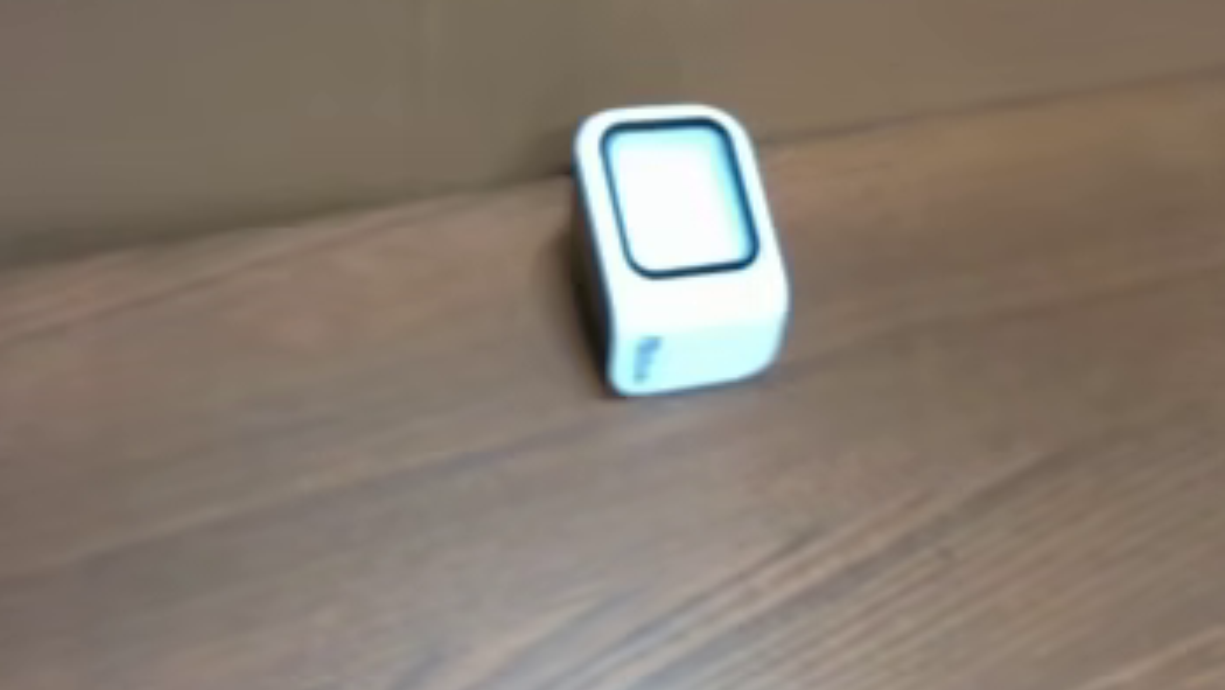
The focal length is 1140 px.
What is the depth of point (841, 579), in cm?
54.5
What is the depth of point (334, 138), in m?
0.57
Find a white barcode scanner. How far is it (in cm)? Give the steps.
Location: (687, 292)
Edge pixels: (641, 109), (710, 385)
Apparent size = √((710 − 641)² + (385 − 109)²) = 284 px
Physical size ≈ 14.1 cm
Distance from the camera = focal length × physical size / apparent size = 1140 × 14.1 / 284 = 56.6 cm
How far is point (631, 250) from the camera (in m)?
0.54
